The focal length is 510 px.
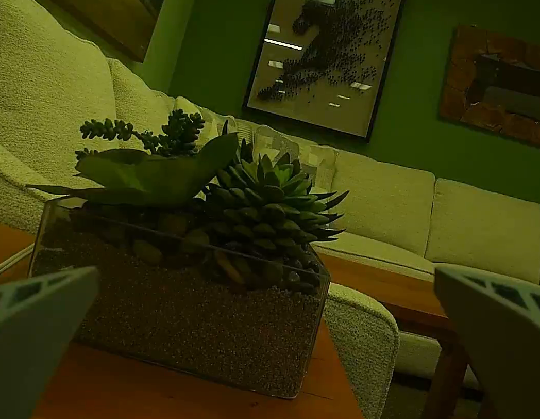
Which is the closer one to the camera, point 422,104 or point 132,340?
point 132,340

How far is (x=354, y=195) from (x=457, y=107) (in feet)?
2.954

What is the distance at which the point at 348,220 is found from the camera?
8.659 ft

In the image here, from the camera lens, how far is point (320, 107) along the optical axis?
2.895 metres

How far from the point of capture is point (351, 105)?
2894 mm

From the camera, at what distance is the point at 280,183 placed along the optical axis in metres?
0.368

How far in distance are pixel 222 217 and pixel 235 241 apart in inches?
0.77

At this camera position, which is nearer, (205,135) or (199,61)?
(205,135)

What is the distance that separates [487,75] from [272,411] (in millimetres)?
3034

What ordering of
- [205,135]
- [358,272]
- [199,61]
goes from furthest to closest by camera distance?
[199,61], [205,135], [358,272]

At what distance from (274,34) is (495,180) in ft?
5.220

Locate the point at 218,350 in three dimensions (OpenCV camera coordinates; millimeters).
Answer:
(-35, 96, 348)

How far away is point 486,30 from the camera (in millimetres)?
2887

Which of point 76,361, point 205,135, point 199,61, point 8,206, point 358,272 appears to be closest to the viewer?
point 76,361

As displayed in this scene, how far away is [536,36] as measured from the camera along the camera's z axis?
289.2 centimetres

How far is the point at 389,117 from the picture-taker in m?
2.923

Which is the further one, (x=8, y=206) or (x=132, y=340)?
(x=8, y=206)

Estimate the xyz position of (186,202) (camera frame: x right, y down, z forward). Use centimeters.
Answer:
(-6.1, -0.4, 36.9)

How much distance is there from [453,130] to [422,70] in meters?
0.405

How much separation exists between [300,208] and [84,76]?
0.835m

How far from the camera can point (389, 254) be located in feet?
7.889

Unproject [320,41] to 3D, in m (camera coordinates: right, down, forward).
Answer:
(0.301, -0.980, 2.864)

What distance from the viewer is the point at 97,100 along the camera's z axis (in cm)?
109.7
